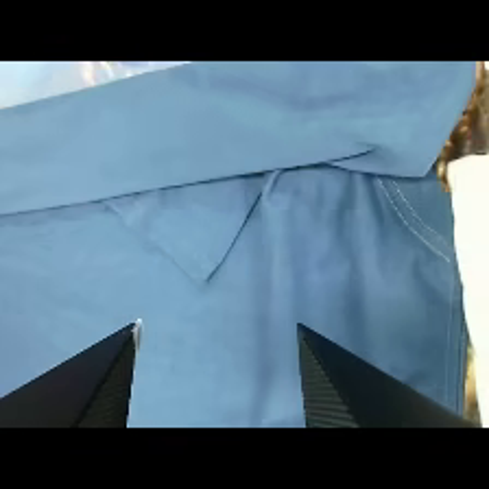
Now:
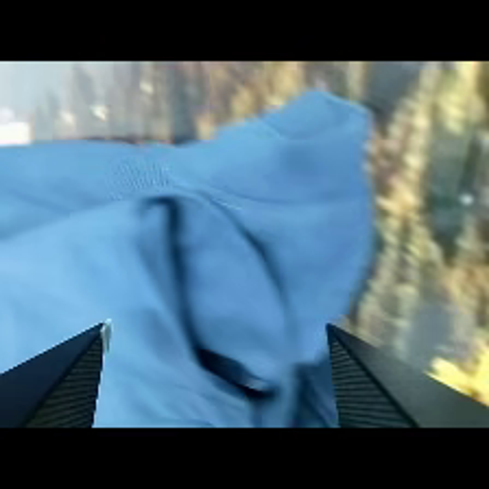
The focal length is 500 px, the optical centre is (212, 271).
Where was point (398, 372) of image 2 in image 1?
on the gripper
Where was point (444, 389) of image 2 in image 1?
on the gripper
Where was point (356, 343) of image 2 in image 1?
on the gripper
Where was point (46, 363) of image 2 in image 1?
on the gripper
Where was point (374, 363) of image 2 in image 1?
on the gripper
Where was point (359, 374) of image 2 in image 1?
on the gripper
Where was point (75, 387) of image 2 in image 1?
on the gripper
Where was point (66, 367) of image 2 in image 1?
on the gripper
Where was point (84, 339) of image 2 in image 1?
on the gripper
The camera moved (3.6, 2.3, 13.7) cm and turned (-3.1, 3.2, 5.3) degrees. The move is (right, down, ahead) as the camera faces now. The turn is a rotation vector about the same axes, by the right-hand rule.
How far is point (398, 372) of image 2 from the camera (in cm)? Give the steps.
In image 1: it moves with the camera, so can't triangulate
Depth ≈ 15.3 cm
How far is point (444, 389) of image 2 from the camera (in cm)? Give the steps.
In image 1: it moves with the camera, so can't triangulate
Depth ≈ 14.1 cm
